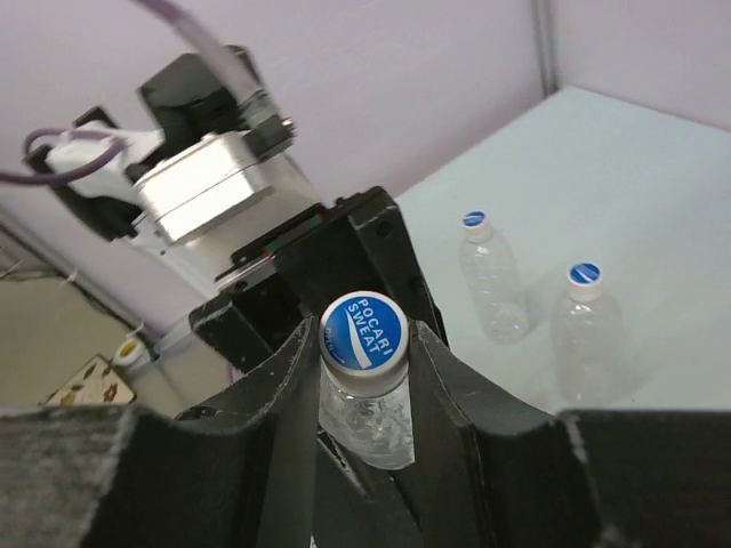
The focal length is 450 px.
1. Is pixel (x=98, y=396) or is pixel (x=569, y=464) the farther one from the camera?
pixel (x=98, y=396)
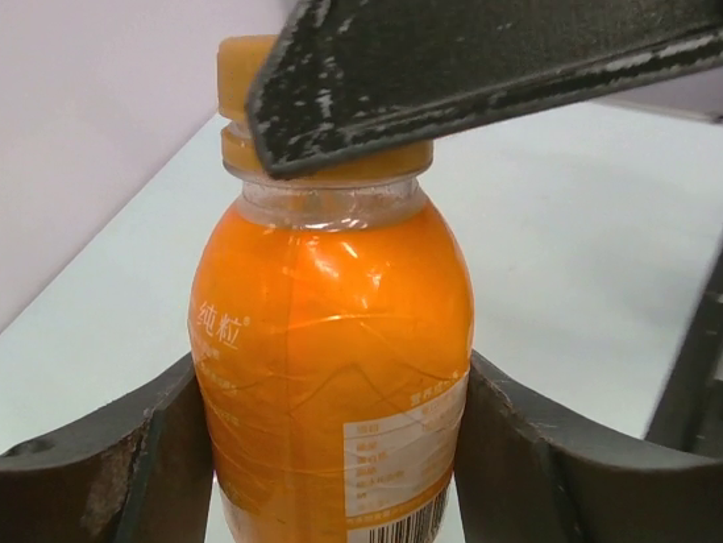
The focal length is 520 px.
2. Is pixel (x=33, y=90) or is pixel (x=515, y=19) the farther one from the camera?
pixel (x=33, y=90)
